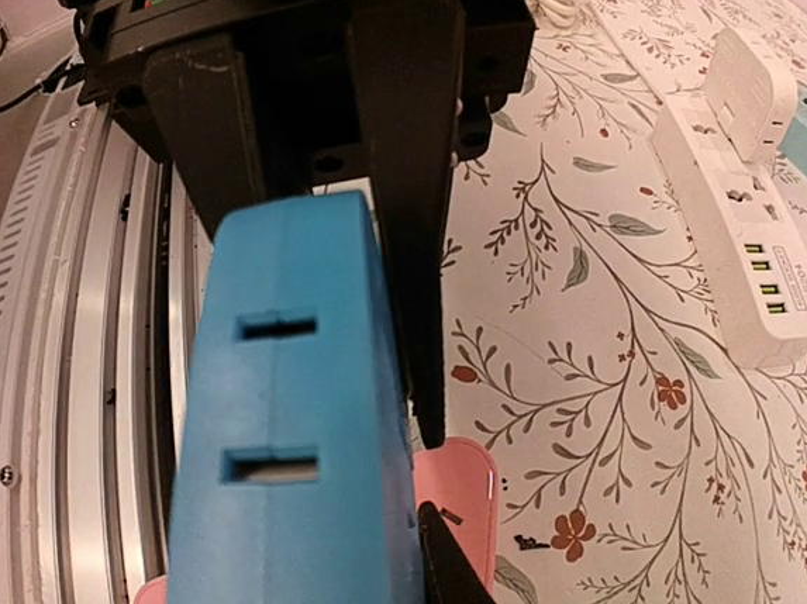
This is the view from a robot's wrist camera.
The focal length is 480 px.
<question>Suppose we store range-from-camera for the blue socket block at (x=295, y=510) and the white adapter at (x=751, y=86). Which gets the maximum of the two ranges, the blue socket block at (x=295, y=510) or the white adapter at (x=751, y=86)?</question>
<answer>the white adapter</answer>
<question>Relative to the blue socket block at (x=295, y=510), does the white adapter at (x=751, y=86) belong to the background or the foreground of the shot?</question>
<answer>the background</answer>
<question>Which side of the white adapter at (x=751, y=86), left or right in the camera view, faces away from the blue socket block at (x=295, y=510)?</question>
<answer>right</answer>
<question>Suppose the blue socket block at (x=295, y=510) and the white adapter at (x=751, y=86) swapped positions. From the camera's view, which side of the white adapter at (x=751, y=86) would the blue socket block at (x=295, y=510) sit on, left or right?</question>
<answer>right</answer>
